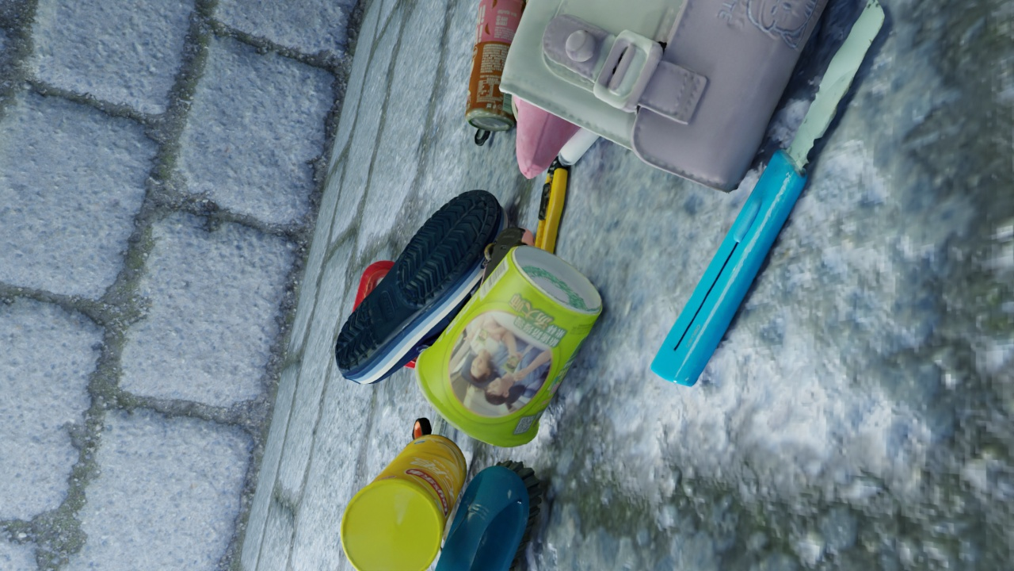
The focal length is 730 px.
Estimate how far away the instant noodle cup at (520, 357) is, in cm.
55.0
